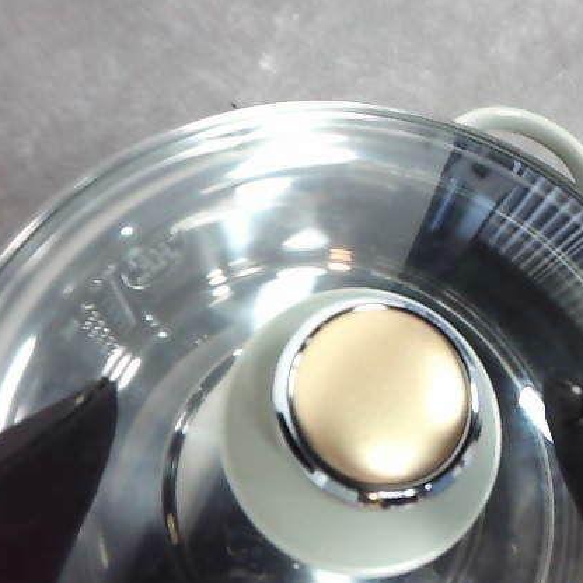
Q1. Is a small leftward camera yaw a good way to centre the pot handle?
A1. no

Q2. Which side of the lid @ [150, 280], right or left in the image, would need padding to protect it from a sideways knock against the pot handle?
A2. right

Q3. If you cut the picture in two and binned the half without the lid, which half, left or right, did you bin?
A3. right

